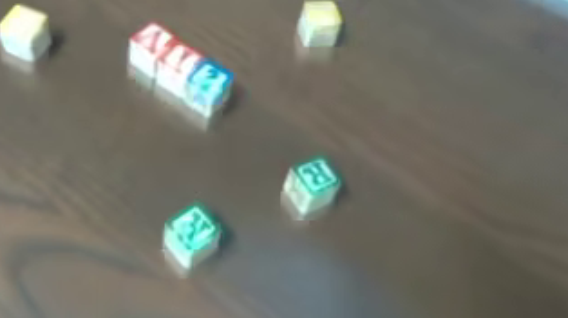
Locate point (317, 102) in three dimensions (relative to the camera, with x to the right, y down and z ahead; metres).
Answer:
(0.029, -0.050, 0.531)

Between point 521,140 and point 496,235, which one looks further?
point 521,140

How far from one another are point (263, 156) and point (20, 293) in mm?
214

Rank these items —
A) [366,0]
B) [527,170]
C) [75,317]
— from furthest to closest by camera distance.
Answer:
[366,0], [527,170], [75,317]

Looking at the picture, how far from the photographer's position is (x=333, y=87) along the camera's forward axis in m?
0.544

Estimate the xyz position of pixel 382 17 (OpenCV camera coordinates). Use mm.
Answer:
(99, -142, 610)

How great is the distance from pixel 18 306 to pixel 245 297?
0.156m

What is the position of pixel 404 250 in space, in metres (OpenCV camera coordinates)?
(0.094, 0.072, 0.463)

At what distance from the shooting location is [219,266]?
426 mm

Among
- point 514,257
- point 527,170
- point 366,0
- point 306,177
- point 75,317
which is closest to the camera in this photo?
point 75,317

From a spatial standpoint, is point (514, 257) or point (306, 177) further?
point (514, 257)

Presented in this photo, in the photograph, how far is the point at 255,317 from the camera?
41.0cm

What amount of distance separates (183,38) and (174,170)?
0.472 ft

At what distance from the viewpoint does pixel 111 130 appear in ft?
1.552

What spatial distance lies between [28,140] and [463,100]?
0.389 meters

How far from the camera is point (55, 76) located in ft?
1.616

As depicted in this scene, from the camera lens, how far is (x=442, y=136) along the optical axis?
0.536m

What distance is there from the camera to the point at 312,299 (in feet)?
1.395

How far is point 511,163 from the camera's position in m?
0.533

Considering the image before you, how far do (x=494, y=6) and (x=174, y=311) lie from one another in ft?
1.559

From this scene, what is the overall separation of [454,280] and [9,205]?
0.342 meters

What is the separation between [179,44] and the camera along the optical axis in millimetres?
498

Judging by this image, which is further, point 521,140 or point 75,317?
point 521,140
